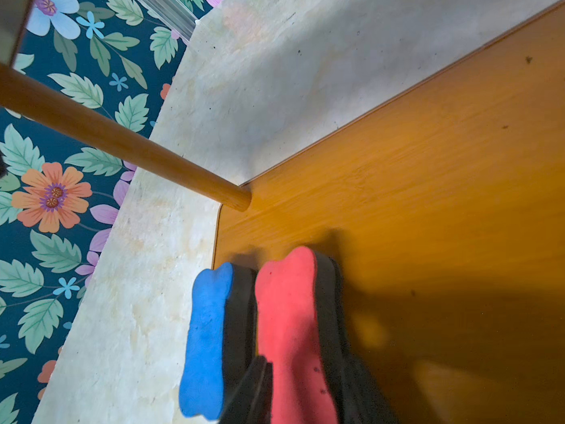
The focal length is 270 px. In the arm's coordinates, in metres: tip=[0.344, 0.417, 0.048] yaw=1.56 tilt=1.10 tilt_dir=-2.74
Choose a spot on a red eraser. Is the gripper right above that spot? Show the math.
Red eraser: pixel (293, 314)
Going straight down, the gripper lands at: (306, 369)
Offset right in the image ≈ -0.006 m
Offset up in the image ≈ 0.019 m
Image right, in the arm's axes = (cos(yaw), sin(yaw)) = (cos(1.56), sin(1.56)) = (0.011, 1.000)
Image up, in the arm's axes = (-sin(yaw), cos(yaw)) = (-1.000, 0.011)
Move = offset right * image right + offset up * image up = -0.006 * (0.011, 1.000) + 0.019 * (-1.000, 0.011) = (-0.019, -0.006) m
Goal = tip + move = (0.344, 0.417) + (-0.019, -0.006) = (0.325, 0.411) m
Distance to move = sqrt((-0.019)^2 + (-0.006)^2) = 0.01992 m
Lined up (within 0.02 m)? 0.01992 < 0.02, so yes
